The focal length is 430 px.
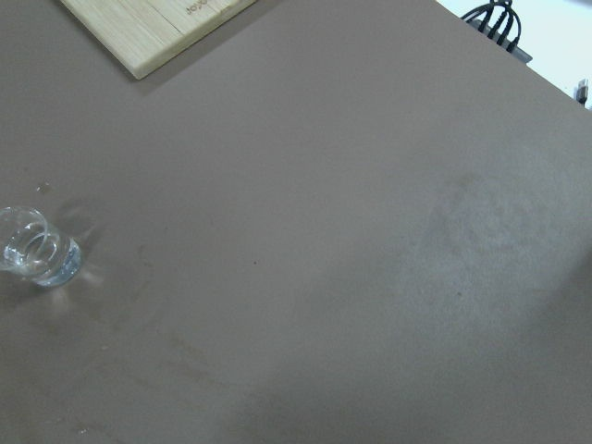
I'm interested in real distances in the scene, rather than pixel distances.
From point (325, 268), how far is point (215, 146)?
15.8 centimetres

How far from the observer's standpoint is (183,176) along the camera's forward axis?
400 mm

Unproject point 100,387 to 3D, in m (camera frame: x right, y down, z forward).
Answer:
(-0.153, 0.130, 0.333)

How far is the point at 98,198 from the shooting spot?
392 mm

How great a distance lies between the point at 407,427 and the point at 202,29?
1.375 ft

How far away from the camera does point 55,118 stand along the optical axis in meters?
0.424

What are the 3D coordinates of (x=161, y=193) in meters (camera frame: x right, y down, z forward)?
(-0.125, -0.025, 0.394)

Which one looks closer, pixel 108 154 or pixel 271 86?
pixel 108 154

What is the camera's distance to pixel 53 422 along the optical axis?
0.324 meters

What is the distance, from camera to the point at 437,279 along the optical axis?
1.185 feet

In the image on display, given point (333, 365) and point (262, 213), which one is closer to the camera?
point (333, 365)

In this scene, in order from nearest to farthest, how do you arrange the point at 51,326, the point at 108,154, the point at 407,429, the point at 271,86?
the point at 407,429 < the point at 51,326 < the point at 108,154 < the point at 271,86

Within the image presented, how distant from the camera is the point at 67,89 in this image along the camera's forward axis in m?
0.437

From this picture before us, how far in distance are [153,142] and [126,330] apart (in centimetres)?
17.7

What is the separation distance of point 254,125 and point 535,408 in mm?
338

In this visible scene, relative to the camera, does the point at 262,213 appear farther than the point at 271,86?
No

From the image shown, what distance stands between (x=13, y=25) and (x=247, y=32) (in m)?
0.261

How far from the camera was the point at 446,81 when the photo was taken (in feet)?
1.428

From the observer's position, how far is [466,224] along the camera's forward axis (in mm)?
379

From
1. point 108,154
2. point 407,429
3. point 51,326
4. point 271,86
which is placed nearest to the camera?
point 407,429

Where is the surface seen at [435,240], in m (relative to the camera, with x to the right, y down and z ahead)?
(0.121, 0.018, 0.374)

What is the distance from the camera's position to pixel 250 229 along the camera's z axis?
1.246 feet

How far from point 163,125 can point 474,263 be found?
12.46 inches
